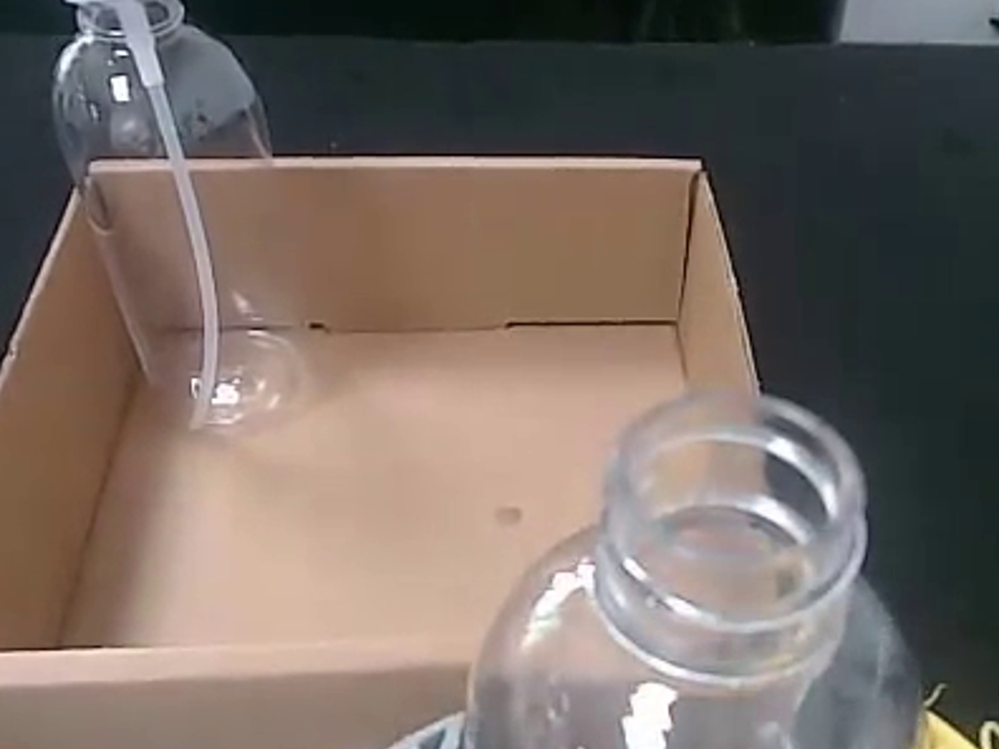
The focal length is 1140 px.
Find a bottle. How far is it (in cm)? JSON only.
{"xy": [145, 87], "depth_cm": 22.7}
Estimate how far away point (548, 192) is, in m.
0.294
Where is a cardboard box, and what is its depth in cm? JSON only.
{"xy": [140, 596], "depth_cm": 27.0}
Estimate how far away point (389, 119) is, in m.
0.408
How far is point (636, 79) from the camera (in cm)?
42.8
